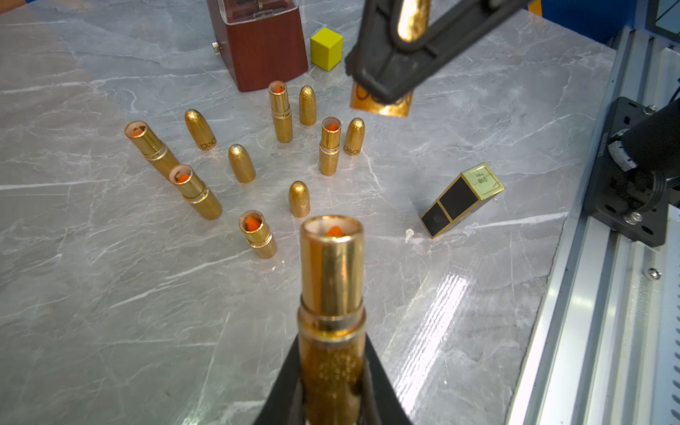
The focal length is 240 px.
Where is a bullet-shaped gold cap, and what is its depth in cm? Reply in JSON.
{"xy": [239, 158], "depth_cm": 21.1}
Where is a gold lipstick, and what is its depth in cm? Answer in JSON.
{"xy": [331, 313], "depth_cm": 5.8}
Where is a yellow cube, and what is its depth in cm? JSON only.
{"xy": [327, 40], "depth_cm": 29.0}
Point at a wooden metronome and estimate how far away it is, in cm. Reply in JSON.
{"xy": [258, 46], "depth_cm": 25.4}
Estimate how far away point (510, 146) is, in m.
0.281
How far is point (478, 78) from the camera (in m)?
0.328
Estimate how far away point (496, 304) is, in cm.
20.7
